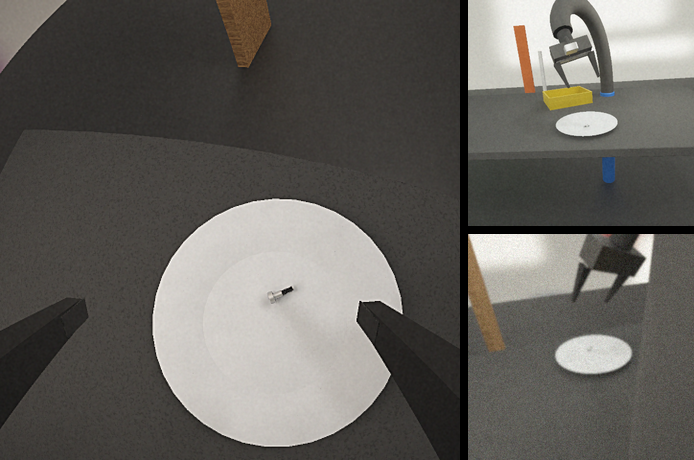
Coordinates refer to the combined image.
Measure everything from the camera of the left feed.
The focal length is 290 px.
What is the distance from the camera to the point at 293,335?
0.243 meters

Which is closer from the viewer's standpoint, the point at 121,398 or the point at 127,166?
the point at 121,398

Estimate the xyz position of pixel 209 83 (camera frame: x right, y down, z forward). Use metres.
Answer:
(-0.111, -0.724, 1.300)

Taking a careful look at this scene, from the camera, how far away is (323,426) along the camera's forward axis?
0.200 metres

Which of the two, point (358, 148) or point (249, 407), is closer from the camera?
point (249, 407)

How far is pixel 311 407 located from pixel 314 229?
164 millimetres

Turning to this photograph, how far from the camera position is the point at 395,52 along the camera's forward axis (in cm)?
108.9

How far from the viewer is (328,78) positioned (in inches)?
44.35

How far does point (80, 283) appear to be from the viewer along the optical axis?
0.331 metres

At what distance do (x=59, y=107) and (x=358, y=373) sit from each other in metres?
2.221

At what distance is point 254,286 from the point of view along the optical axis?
10.54 inches

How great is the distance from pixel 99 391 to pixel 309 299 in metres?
0.263

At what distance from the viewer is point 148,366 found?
274mm

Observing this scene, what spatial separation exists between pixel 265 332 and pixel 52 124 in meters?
2.028

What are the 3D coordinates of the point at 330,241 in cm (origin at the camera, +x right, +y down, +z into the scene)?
(9.3, 1.0, 25.5)

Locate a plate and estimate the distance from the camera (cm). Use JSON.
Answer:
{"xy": [283, 344], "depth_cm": 24.3}

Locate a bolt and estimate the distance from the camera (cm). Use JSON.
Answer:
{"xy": [278, 294], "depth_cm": 25.1}

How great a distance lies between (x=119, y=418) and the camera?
0.860 ft
